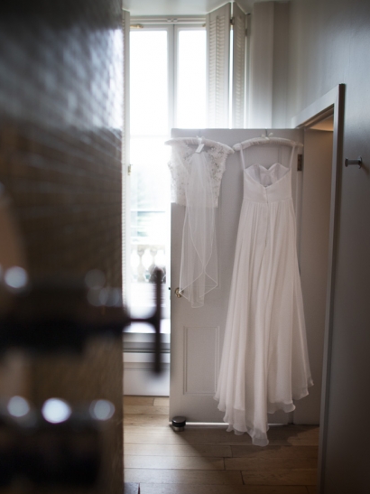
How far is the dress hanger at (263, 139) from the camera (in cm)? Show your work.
Endpoints: (232, 147), (302, 143)
Physical size ≈ 39.8 cm
Size in the image = √((302 − 232)² + (147 − 143)²) = 70 px
Focal length ≈ 470 px
Distance from the camera = focal length × physical size ÷ size in the image = 470 × 39.8 ÷ 70 = 267.2 cm
